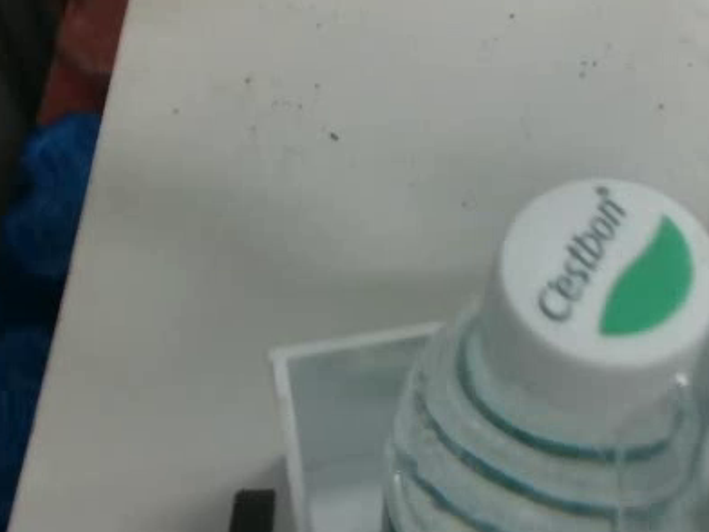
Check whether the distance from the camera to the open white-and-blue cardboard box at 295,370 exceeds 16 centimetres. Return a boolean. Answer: True
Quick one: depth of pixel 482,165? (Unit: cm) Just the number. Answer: 41.5
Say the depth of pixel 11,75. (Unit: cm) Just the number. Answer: 69.7
